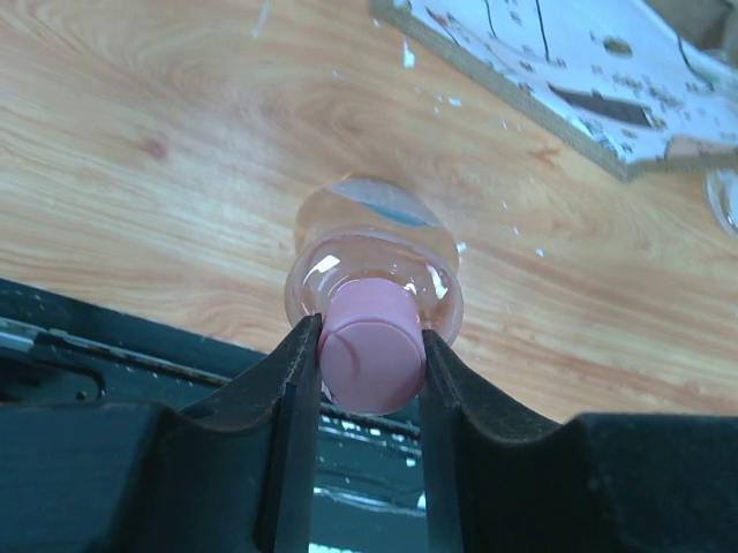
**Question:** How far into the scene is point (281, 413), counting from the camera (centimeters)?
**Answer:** It's about 8.0 centimeters away.

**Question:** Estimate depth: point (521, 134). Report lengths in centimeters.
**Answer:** Close to 31.0 centimeters.

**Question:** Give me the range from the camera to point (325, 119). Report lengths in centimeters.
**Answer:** Approximately 29.5 centimeters.

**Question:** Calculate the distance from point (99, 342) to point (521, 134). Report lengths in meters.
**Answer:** Best guess: 0.341 meters.

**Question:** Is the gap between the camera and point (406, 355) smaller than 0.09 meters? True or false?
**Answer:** false

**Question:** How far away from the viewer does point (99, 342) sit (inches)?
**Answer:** Roughly 13.1 inches.

